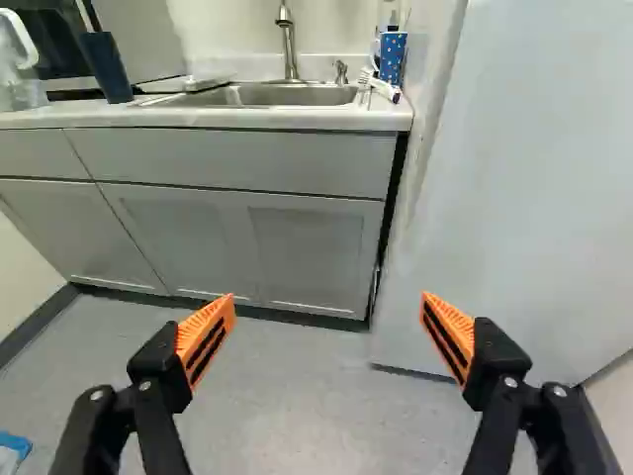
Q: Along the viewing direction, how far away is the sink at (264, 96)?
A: around 89.9 cm
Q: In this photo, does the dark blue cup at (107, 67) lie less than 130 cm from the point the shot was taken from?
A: yes
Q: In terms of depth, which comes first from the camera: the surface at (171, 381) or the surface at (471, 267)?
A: the surface at (171, 381)
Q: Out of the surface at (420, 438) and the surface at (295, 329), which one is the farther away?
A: the surface at (295, 329)
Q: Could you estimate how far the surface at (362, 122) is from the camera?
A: around 50.3 cm
